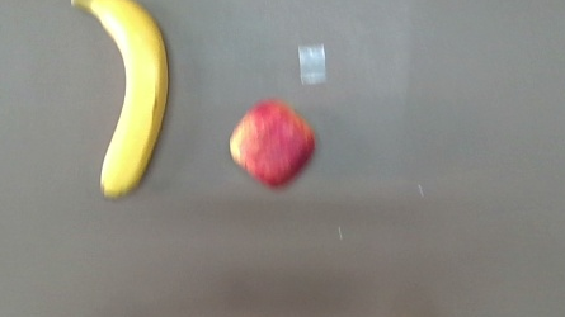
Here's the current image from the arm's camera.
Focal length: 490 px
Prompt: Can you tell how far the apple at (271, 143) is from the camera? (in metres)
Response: 0.426 m

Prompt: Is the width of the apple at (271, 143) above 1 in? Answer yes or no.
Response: yes

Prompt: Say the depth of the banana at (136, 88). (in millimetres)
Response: 439 mm

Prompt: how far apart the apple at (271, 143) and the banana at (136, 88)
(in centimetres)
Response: 13.2 cm

